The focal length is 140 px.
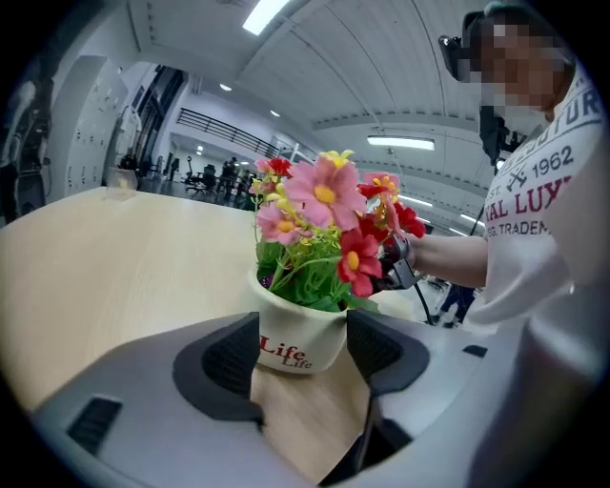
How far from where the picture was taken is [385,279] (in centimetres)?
20.7

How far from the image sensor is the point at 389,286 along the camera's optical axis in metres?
0.211

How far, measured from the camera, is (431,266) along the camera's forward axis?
0.686ft

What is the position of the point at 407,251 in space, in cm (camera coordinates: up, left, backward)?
(-1.2, -16.8, -20.8)

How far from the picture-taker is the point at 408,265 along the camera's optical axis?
0.204 m

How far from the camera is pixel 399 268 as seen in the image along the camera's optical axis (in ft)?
0.645

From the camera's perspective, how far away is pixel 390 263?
0.202 meters

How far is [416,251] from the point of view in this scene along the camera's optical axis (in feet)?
0.732

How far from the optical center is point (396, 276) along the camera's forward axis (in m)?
0.196

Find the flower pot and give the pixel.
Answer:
[296,354]
